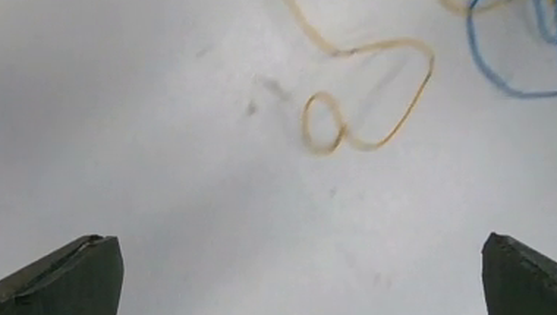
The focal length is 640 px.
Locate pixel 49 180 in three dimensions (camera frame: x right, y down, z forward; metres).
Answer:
(-0.108, 0.011, 0.307)

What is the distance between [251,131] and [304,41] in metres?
0.052

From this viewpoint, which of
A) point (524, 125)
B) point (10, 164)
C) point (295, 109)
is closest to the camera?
point (10, 164)

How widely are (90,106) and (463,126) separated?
0.632ft

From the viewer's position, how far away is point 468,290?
1.181 feet

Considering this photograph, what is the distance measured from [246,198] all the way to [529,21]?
18.1 cm

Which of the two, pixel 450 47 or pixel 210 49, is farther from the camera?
pixel 450 47

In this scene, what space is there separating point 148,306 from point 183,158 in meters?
0.076

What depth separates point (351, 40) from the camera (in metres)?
0.329

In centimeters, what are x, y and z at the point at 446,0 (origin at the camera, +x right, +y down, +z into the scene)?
(8.7, -8.2, 33.6)

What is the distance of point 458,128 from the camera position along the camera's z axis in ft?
1.138

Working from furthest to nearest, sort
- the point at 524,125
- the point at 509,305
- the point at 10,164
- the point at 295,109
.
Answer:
the point at 524,125 > the point at 295,109 > the point at 10,164 > the point at 509,305

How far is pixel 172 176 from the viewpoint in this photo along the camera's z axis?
1.046 ft

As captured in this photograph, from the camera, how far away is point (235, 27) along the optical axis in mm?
316

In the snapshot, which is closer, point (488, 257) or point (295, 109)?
point (488, 257)

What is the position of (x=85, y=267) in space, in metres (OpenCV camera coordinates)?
(-0.039, 0.022, 0.130)

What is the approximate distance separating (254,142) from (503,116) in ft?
0.456

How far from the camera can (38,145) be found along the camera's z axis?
305 mm

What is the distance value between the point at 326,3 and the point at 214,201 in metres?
0.113

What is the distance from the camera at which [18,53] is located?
29.9cm

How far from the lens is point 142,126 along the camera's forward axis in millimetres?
313

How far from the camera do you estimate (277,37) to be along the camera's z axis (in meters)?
0.321
